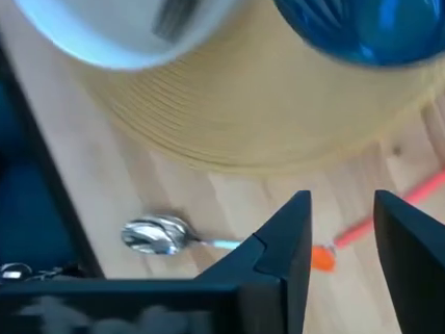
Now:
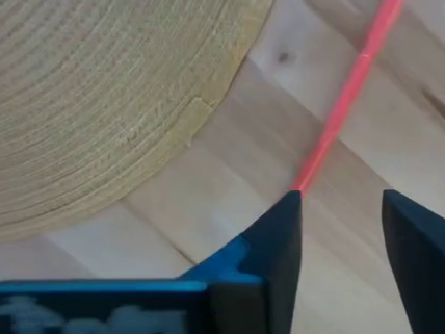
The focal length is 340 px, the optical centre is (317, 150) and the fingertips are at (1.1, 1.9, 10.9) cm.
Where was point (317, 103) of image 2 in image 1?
[402, 185]
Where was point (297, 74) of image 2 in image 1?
[399, 164]
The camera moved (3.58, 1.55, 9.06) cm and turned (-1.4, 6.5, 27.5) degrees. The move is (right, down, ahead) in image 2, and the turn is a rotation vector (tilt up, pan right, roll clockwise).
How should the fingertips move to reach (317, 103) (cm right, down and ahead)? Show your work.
In image 1: (402, 185)
Lens distortion: small
With the camera's turn undone = (402, 185) rotated by (1.4, -6.5, -27.5) degrees = (368, 143)
Parallax in x = 368 - 317 = 51 px
Pixels from centre = 368 - 317 = 51 px
Depth = (focal length · move right - pixels from centre · move ahead) / parallax = (340 · 3.58 - 51 · 9.06) / 51 = (1217.2 - 462.06) / 51 = 755.14 / 51 = 14.8 cm
Right of the camera = (x - centre x) · depth / focal length = (317 - 317) · 14.8 / 340 = 0.0 cm
Down from the camera = (y - centre y) · depth / focal length = (103 - 150) · 14.8 / 340 = -2.0 cm
From the fingertips = (right, down, depth) - fingertips = (0.0, -2.0, 14.8) - (1.1, 1.9, 10.9) = (-1.1, -3.9, 3.9) cm
Is that point where the fingertips would close? no
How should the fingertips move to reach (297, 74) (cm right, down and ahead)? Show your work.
In image 1: (399, 164)
Lens distortion: small
With the camera's turn undone = (399, 164) rotated by (1.4, -6.5, -27.5) degrees = (356, 126)
Parallax in x = 356 - 297 = 59 px
Pixels from centre = 356 - 317 = 39 px
Depth = (focal length · move right - pixels from centre · move ahead) / parallax = (340 · 3.58 - 39 · 9.06) / 59 = (1217.2 - 353.34) / 59 = 863.86 / 59 = 14.6 cm
Right of the camera = (x - centre x) · depth / focal length = (297 - 317) · 14.6 / 340 = -0.9 cm
Down from the camera = (y - centre y) · depth / focal length = (74 - 150) · 14.6 / 340 = -3.3 cm
From the fingertips = (right, down, depth) - fingertips = (-0.9, -3.3, 14.6) - (1.1, 1.9, 10.9) = (-2.0, -5.2, 3.7) cm
Is that point where the fingertips would close? no
